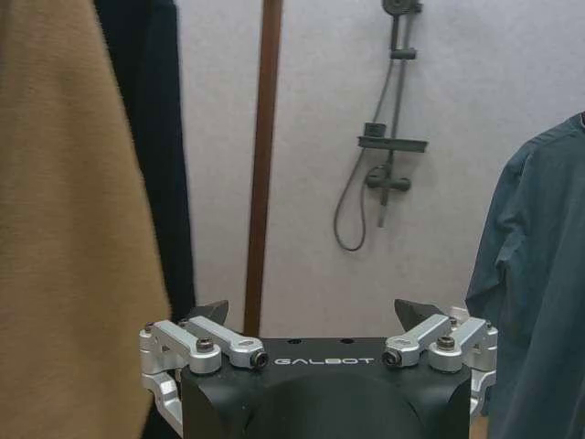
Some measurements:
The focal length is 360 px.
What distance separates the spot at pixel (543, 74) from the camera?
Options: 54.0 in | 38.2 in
54.0 in
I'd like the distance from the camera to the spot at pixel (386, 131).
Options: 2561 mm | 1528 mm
1528 mm
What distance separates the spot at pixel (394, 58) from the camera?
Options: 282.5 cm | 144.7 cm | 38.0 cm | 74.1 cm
144.7 cm
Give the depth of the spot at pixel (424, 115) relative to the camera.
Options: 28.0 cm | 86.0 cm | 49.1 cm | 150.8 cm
150.8 cm
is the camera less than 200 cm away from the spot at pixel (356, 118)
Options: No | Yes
Yes
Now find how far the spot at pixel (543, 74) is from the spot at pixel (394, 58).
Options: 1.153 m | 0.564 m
0.564 m
